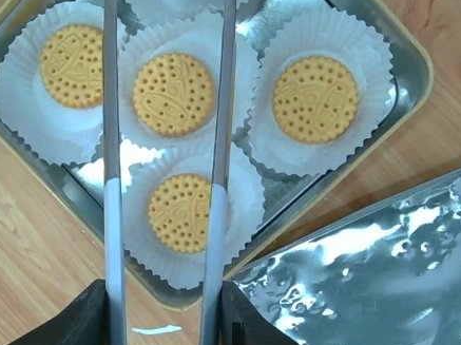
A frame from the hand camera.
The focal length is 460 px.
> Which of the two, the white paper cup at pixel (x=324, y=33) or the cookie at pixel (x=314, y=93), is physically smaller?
the cookie
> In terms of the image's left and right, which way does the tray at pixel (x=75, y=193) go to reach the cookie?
right
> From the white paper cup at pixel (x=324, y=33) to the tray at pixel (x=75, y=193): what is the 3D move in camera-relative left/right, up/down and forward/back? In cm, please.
13.9 cm to the left, then 8.1 cm down, then 3.7 cm forward
